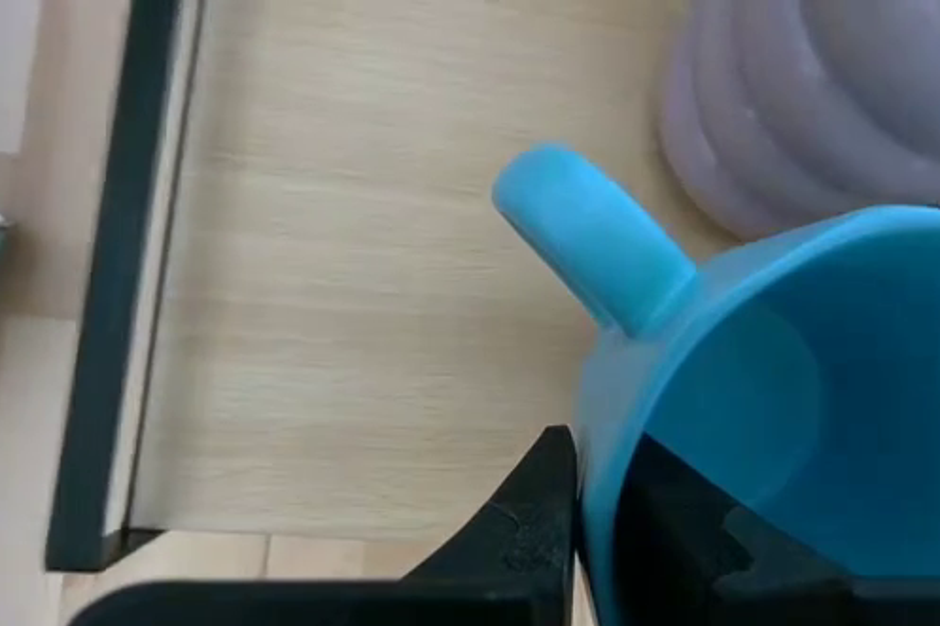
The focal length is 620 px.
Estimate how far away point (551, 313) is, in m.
0.196
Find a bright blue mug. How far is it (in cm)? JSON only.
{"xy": [886, 396], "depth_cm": 13.4}
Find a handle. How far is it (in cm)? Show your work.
Pixel: (591, 239)
Edges: (554, 273), (632, 199)
Size in pixels = √((632 − 554)² + (273 − 199)²) = 108 px
Real size ≈ 1.5 cm
Distance = focal length × real size / size in pixels = 620 × 1.5 / 108 = 8.6 cm
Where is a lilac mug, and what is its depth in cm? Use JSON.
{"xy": [848, 95], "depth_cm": 12.2}
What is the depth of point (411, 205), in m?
0.188
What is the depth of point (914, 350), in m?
0.125
